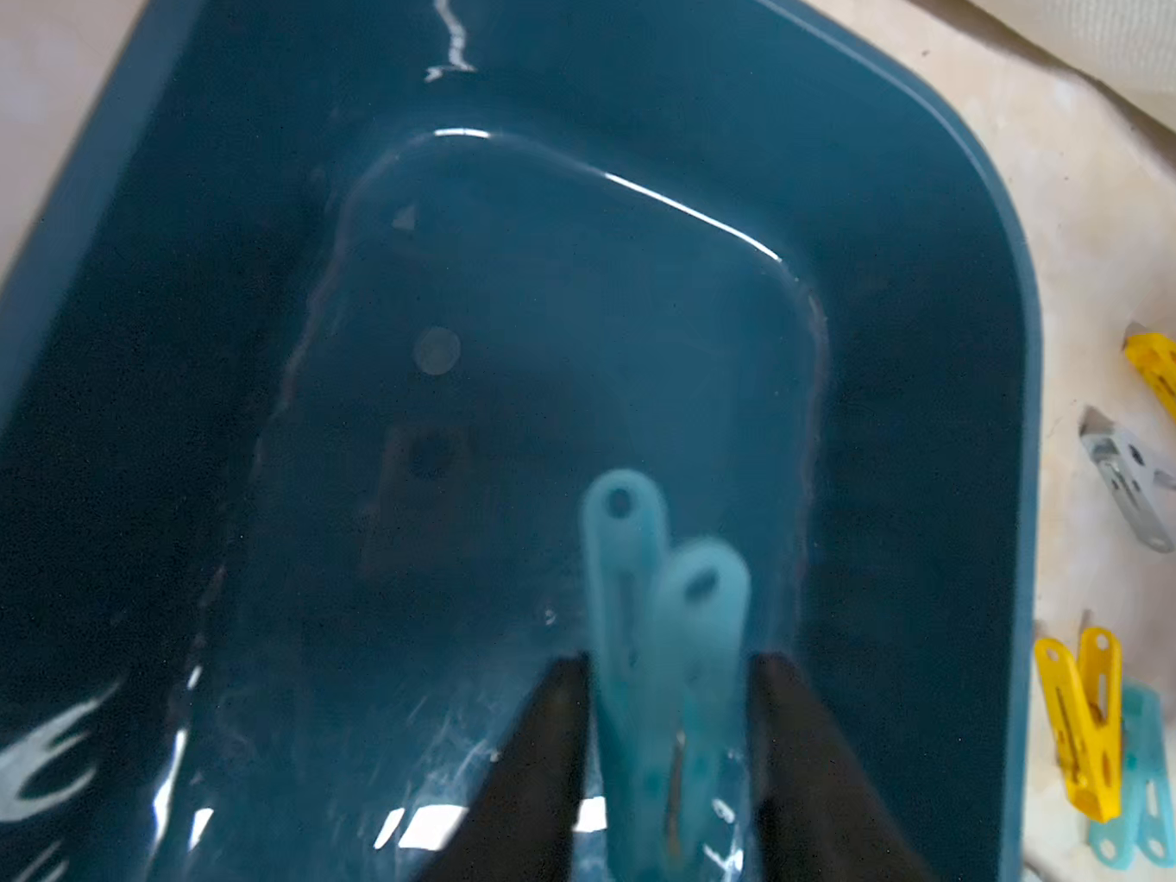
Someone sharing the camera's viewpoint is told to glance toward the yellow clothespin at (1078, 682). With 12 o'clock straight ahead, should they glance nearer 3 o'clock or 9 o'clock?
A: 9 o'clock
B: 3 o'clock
B

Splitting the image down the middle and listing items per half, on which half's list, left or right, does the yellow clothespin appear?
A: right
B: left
A

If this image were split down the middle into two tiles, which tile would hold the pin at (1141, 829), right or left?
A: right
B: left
A

